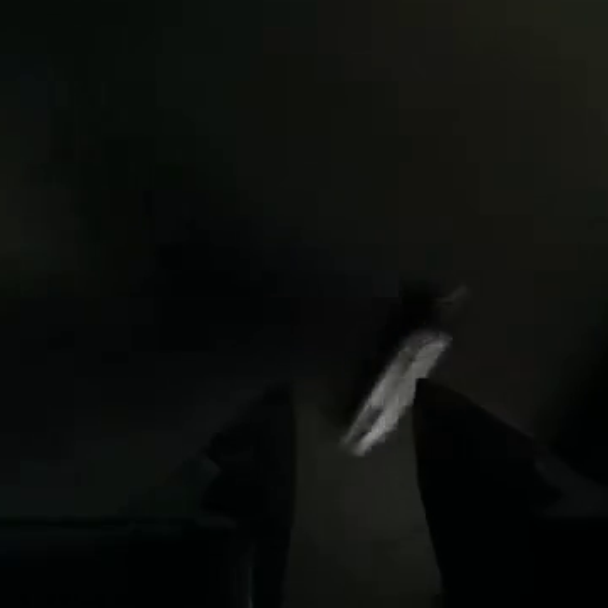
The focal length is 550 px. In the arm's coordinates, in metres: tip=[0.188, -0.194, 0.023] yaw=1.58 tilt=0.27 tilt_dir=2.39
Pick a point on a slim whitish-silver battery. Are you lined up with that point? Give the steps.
Slim whitish-silver battery: at (394, 387)
Spot straight below the gripper: (314, 361)
Offset right in the picture ~ 0.021 m
Offset up in the picture ~ -0.007 m
Picture right, in the arm's axes = (cos(yaw), sin(yaw)) = (cos(1.58), sin(1.58)) = (-0.009, 1.000)
Picture up, in the arm's axes = (-sin(yaw), cos(yaw)) = (-1.000, -0.009)
Move = offset right * picture right + offset up * picture up = 0.021 * (-0.009, 1.000) + (-0.007) * (-1.000, -0.009) = (0.007, 0.021) m
Goal = tip + move = (0.188, -0.194) + (0.007, 0.021) = (0.195, -0.173) m
Distance to move = sqrt(0.007**2 + 0.021**2) = 0.022 m
Lined up (within 0.02 m)? 0.022 >= 0.02, so no
